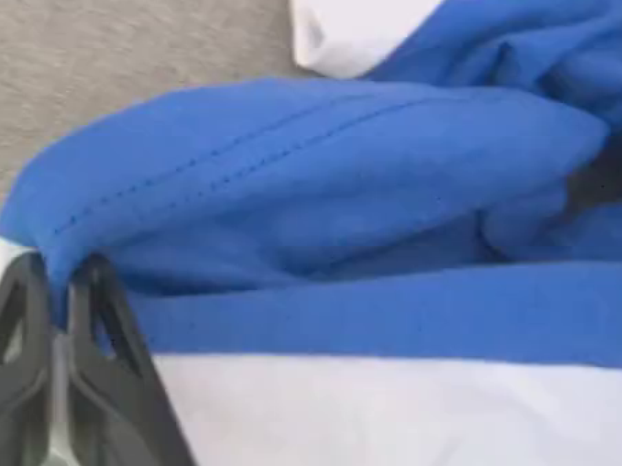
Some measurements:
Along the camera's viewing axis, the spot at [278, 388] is one hundred seventeen millimetres out.
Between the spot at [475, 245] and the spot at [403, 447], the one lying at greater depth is the spot at [475, 245].
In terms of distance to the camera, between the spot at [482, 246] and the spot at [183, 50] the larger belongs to the spot at [183, 50].
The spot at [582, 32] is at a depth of one hundred seventy-five millimetres.
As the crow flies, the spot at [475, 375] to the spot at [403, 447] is sixteen millimetres.
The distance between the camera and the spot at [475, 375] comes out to one hundred twenty-four millimetres.
